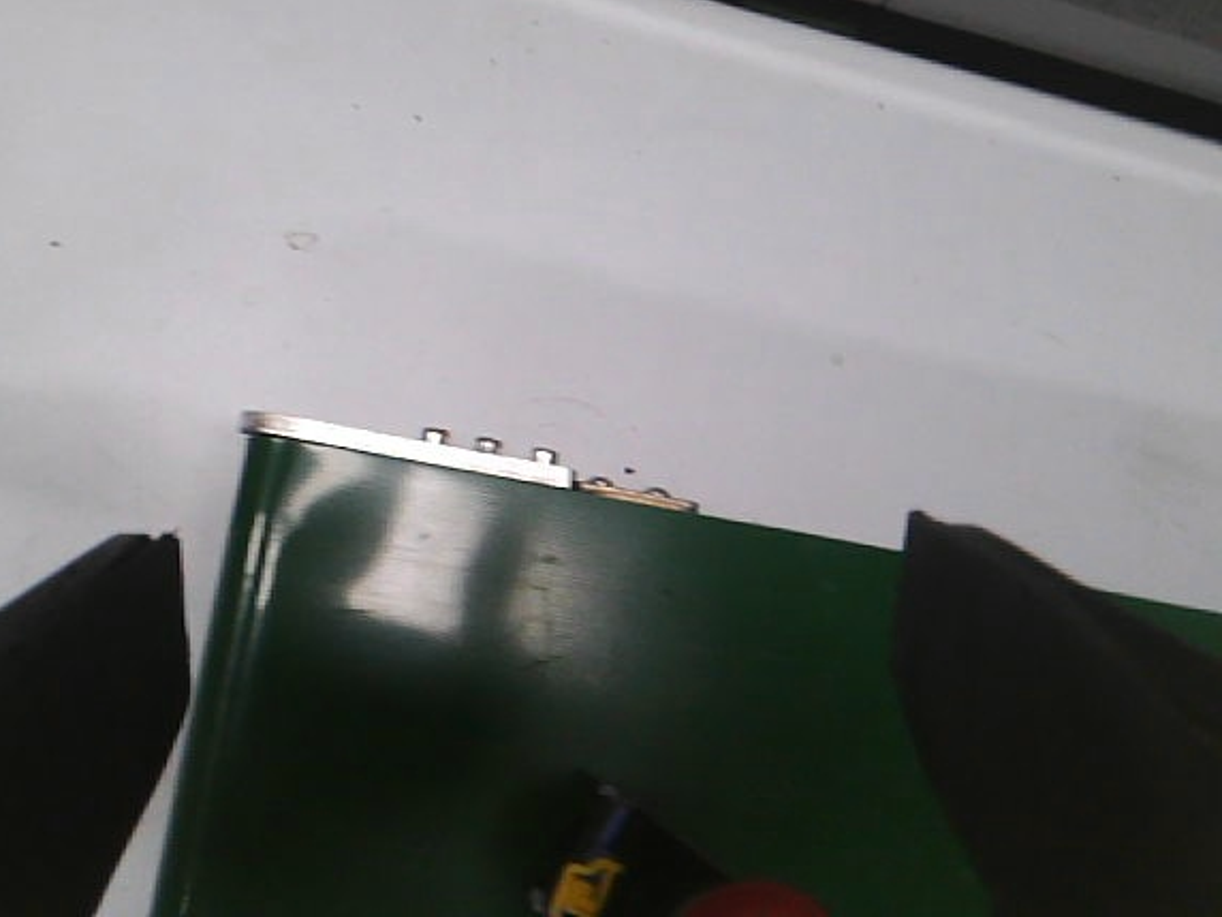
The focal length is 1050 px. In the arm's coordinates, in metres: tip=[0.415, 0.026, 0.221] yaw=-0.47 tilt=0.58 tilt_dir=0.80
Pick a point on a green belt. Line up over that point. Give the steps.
Green belt: at (753, 682)
Going straight down, the gripper lands at: (408, 610)
Offset right in the picture ≈ 0.086 m
Offset up in the picture ≈ -0.016 m
Picture right, in the arm's axes = (cos(yaw), sin(yaw)) = (cos(-0.47), sin(-0.47)) = (0.892, -0.453)
Picture up, in the arm's axes = (-sin(yaw), cos(yaw)) = (0.453, 0.892)
Move = offset right × picture right + offset up × picture up = 0.086 × (0.892, -0.453) + (-0.016) × (0.453, 0.892) = (0.069, -0.053) m
Target = tip + move = (0.415, 0.026) + (0.069, -0.053) = (0.484, -0.027) m
Distance to move = √(0.069² + (-0.053)²) = 0.087 m
Already lined up (within 0.02 m)? 0.087 ≥ 0.02, so no
